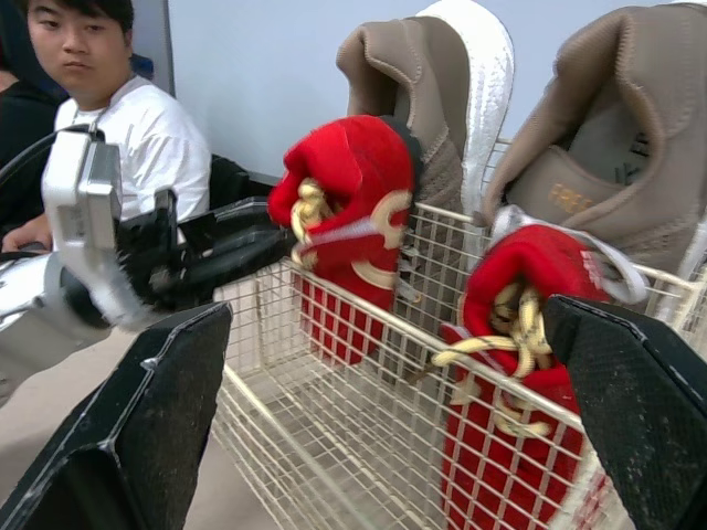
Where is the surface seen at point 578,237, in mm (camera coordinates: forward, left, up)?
(198, -105, 14)

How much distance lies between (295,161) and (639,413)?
0.637ft

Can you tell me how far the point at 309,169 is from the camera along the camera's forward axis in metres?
0.228

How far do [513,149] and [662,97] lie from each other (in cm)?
6.7

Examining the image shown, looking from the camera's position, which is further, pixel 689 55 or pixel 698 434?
pixel 689 55

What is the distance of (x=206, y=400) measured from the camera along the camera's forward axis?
0.276ft

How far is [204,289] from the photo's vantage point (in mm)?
235

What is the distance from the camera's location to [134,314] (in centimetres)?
21.9

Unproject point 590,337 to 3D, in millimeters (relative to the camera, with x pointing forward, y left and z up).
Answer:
(84, -47, -13)

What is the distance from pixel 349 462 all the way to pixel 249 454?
0.078 metres

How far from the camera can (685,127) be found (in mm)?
162

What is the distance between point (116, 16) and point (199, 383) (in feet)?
3.206

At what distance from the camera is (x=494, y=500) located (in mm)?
189

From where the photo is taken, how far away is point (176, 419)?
0.070 m

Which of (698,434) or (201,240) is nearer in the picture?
(698,434)

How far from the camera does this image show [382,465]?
0.313 metres

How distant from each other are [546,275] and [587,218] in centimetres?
6.4

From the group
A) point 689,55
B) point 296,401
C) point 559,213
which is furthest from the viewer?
point 296,401

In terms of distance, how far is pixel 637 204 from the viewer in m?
0.179

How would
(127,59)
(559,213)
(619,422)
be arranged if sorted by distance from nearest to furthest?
(619,422) → (559,213) → (127,59)

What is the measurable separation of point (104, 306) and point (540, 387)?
0.203m

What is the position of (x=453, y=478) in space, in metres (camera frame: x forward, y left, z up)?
(0.207, -0.049, -0.102)

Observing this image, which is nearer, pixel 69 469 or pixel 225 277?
pixel 69 469
